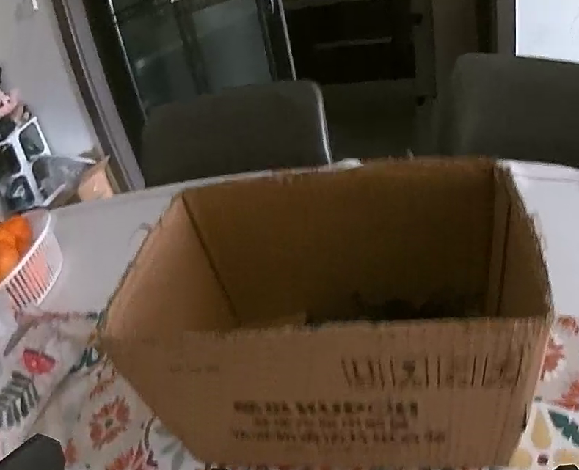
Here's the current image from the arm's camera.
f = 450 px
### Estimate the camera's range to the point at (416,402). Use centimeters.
20.7

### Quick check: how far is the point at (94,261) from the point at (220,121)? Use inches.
11.9

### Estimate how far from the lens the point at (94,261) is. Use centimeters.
62.7

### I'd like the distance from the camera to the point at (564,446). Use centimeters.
24.1

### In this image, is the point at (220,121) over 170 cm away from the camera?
No

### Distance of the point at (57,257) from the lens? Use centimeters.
63.6

